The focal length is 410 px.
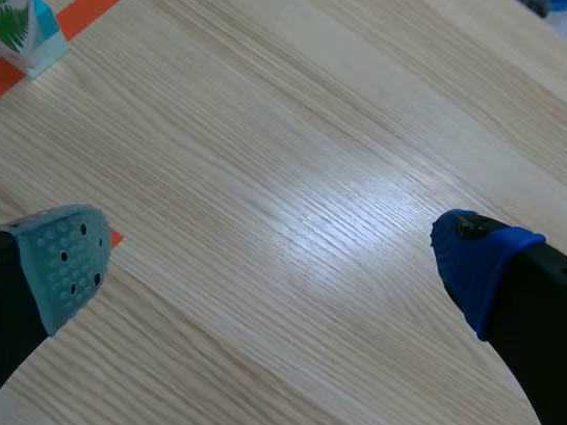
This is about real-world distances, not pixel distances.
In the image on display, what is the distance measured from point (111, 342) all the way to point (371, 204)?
0.186 metres

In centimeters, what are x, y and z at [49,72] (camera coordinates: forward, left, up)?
(27.4, 15.3, 9.2)

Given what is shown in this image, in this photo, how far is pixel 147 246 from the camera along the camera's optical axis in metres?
0.252

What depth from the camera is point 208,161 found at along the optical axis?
0.275 metres

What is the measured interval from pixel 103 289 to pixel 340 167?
0.172 m

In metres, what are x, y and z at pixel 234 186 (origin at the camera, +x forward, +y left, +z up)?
(0.273, 0.032, 0.017)

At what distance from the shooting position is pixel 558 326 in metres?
0.070

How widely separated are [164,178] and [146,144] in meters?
0.026

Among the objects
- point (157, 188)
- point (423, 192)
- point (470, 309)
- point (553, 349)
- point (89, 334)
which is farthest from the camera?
point (423, 192)

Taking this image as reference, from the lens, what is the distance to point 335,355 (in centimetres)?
25.2

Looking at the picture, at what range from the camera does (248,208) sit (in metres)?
0.270

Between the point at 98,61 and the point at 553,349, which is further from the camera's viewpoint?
the point at 98,61

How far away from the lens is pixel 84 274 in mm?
105

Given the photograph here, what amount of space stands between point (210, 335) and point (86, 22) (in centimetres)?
23.0

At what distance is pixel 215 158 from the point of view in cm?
27.6

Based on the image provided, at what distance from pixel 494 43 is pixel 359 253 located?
245 mm

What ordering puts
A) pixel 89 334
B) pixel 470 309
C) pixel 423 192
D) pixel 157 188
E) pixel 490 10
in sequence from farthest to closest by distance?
pixel 490 10, pixel 423 192, pixel 157 188, pixel 89 334, pixel 470 309

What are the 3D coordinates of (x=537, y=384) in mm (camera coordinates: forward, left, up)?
(76, -50, -34)

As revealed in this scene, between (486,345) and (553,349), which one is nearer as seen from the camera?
(553,349)

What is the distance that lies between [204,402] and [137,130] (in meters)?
0.174

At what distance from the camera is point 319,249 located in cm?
27.1

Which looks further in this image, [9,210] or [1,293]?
[9,210]

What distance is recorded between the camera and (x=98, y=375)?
22.7 cm
